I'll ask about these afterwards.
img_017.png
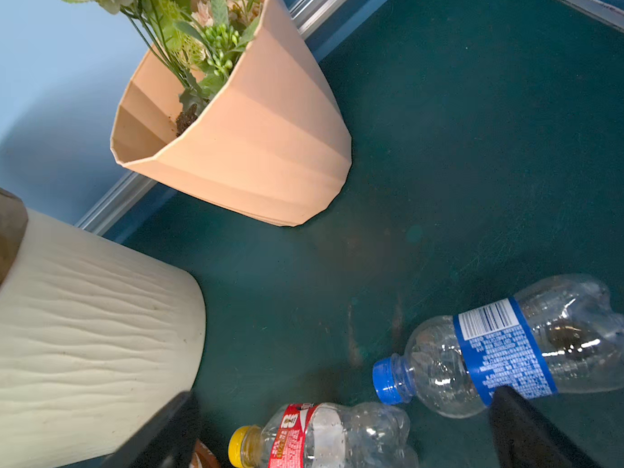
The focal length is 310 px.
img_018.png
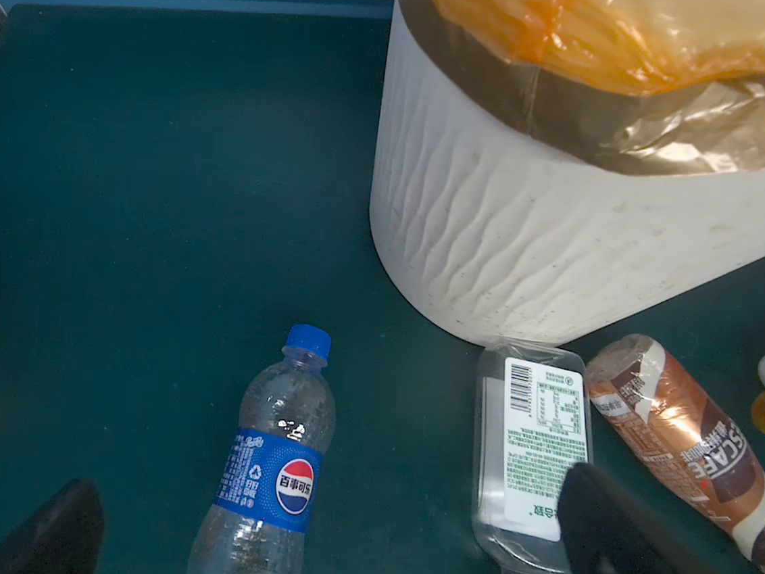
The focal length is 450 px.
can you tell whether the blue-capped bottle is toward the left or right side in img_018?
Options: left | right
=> left
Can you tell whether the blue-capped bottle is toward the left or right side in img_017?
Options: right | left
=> right
